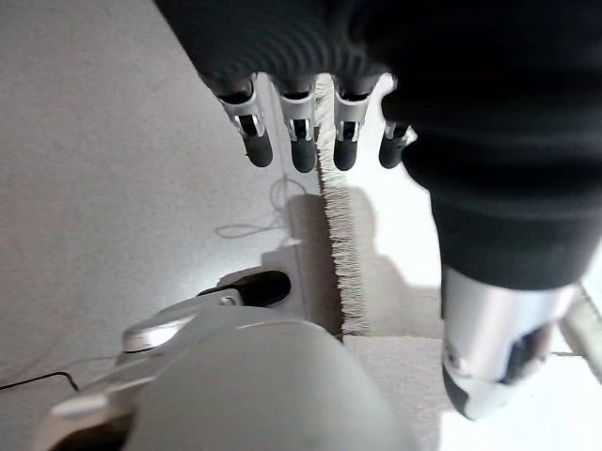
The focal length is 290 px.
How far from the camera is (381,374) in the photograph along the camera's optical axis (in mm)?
391

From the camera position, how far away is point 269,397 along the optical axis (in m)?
0.134

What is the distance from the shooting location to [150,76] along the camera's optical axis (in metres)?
0.614

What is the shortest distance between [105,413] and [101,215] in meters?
0.545

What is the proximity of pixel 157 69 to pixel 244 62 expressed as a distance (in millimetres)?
686

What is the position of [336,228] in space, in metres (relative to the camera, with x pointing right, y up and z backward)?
(0.042, 0.020, -0.431)

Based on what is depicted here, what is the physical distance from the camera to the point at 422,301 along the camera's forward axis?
392mm

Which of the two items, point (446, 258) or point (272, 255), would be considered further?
point (272, 255)

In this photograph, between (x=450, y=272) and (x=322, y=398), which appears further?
(x=322, y=398)

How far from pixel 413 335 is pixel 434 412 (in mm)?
89

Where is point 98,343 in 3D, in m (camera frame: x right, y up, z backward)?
(-0.398, -0.192, -0.562)

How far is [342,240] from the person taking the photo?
1.399 ft

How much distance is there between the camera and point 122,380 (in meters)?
0.160

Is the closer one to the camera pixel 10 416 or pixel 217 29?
pixel 217 29

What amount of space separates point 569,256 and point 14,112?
858mm

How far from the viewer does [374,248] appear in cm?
41.3

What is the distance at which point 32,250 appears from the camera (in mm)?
559

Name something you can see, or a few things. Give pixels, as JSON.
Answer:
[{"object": "bedspread", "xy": [404, 244]}]
